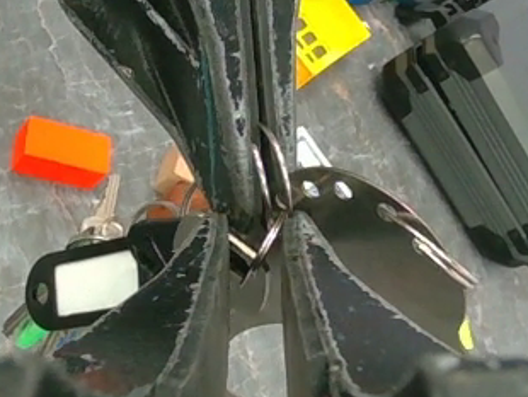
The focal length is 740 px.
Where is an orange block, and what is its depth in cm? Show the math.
Position in the image: (58, 152)
Edge pixels: (16, 142), (109, 163)
Size in pixels = √((109 - 16)² + (163 - 142)²) = 95 px
True size ≈ 5.3 cm
Depth = focal length × true size / size in pixels = 740 × 5.3 / 95 = 41.3 cm
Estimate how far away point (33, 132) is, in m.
0.41
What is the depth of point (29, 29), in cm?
46.9
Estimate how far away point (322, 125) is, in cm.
59.4
